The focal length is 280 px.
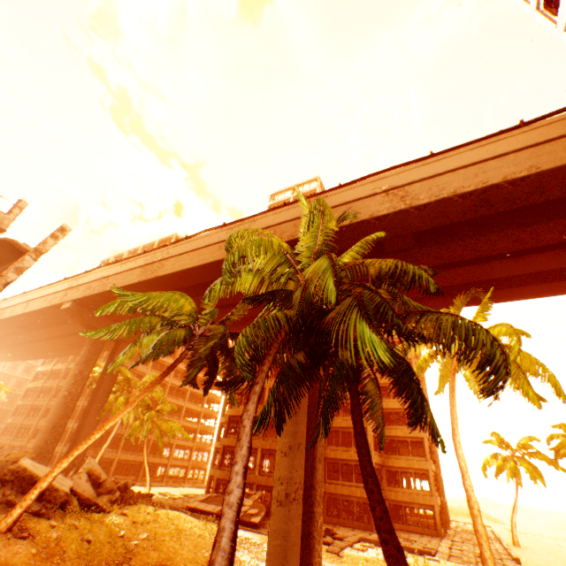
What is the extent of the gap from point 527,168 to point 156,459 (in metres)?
56.5

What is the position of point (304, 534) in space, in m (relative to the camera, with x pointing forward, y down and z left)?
(14.71, 13.08, -1.13)

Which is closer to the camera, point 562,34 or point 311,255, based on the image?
point 311,255

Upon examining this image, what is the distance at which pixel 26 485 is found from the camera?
12648 millimetres

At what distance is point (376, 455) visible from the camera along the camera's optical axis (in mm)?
30016

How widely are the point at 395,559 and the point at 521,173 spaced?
50.2ft

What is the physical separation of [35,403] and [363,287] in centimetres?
6316

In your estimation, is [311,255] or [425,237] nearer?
[311,255]

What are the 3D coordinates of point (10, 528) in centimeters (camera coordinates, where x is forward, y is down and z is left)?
(1044, 905, 1006)

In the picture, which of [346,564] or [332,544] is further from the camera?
[332,544]

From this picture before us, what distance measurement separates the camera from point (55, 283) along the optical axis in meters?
32.6

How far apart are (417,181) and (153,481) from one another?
2141 inches

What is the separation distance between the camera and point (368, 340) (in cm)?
444

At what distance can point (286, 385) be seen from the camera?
24.0 feet

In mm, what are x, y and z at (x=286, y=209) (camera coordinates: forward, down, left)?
(19016, -4962, -267)

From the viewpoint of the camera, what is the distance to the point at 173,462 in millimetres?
48188

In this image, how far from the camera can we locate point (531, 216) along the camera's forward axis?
592 inches

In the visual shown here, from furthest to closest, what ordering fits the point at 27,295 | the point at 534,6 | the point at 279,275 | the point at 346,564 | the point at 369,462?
the point at 27,295 → the point at 346,564 → the point at 534,6 → the point at 279,275 → the point at 369,462

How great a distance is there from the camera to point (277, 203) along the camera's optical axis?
51.9m

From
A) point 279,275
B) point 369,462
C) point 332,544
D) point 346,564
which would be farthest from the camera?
point 332,544

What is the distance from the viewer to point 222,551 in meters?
4.30

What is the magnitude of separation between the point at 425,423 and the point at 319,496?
1219 centimetres

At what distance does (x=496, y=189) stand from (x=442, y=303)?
10.7 metres
